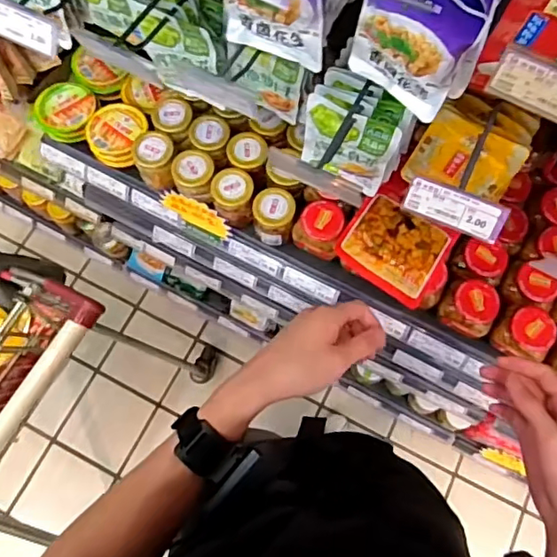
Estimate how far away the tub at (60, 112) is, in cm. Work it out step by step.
Edges: (36, 98), (88, 122)
Physical size ≈ 9.6 cm
Size in the image = √((88 - 36)² + (122 - 98)²) = 57 px
Focal length ≈ 560 px
Depth = focal length · physical size / size in the image = 560 · 9.6 / 57 = 94.3 cm
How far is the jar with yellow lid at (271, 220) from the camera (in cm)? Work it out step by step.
Edges: (274, 187), (274, 246)
Physical size ≈ 9.3 cm
Size in the image = 246 - 187 = 59 px
Depth = focal length · physical size / size in the image = 560 · 9.3 / 59 = 88.3 cm
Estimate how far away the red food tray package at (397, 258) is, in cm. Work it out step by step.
Edges: (345, 231), (436, 280)
Physical size ≈ 15.5 cm
Size in the image = √((436 - 345)² + (280 - 231)²) = 103 px
Depth = focal length · physical size / size in the image = 560 · 15.5 / 103 = 84.3 cm
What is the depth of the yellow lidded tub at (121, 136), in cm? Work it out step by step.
Edges: (126, 104), (103, 163)
Physical size ≈ 10.6 cm
Size in the image = √((126 - 103)² + (163 - 104)²) = 63 px
Depth = focal length · physical size / size in the image = 560 · 10.6 / 63 = 94.2 cm
